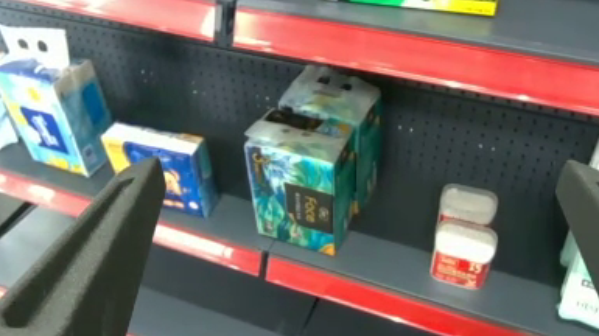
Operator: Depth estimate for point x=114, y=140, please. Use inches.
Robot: 30.2 inches or so.
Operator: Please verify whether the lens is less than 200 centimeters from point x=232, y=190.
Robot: yes
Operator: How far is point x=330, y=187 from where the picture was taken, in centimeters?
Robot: 67.8 centimeters, roughly.
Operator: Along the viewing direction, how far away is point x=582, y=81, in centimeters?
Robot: Approximately 43.6 centimeters.
